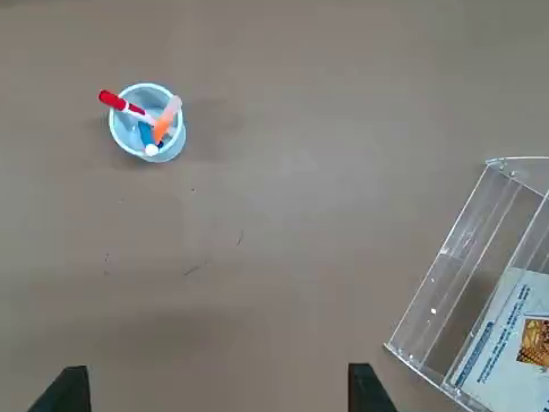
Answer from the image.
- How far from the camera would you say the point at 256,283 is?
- About 634mm
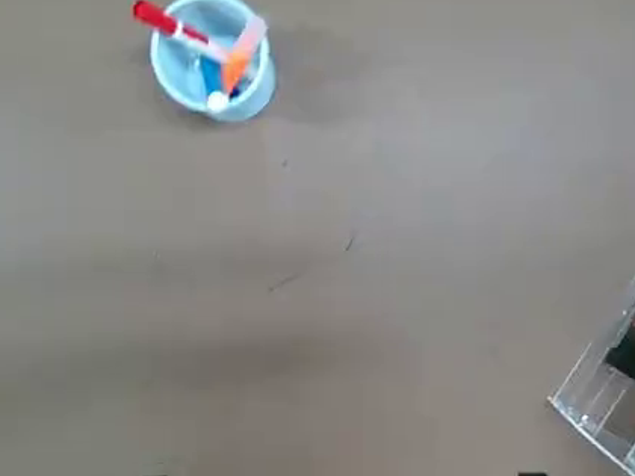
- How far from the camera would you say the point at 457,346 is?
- About 578mm
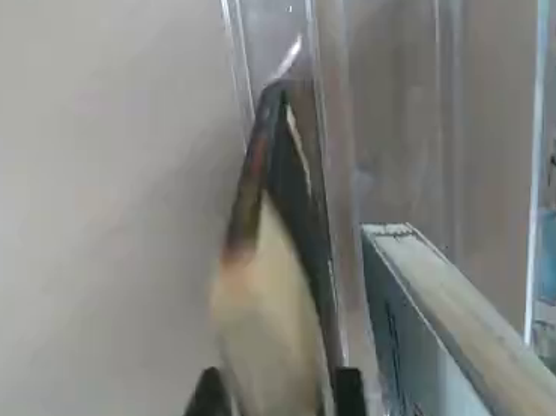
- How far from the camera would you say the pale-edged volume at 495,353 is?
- About 165mm
